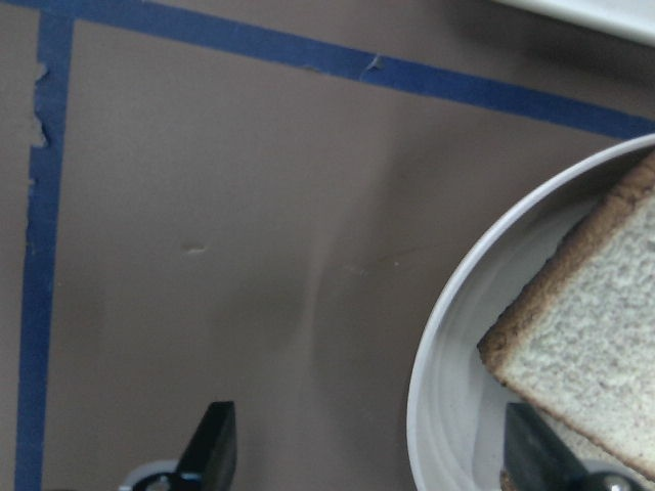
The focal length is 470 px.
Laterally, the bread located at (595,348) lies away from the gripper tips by eight centimetres right.
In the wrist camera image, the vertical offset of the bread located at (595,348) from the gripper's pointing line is two centimetres up.
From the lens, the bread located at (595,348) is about sixteen centimetres away.
